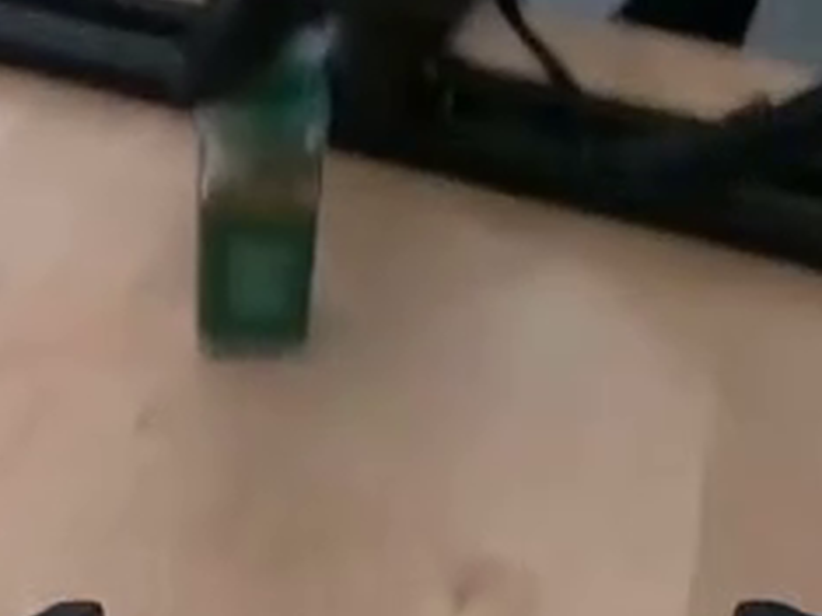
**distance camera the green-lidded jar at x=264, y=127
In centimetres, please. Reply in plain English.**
The camera sees the green-lidded jar at x=264, y=127 at a depth of 37.0 centimetres.

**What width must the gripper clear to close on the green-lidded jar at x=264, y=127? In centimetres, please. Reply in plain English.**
The true width of the green-lidded jar at x=264, y=127 is 4.0 centimetres.

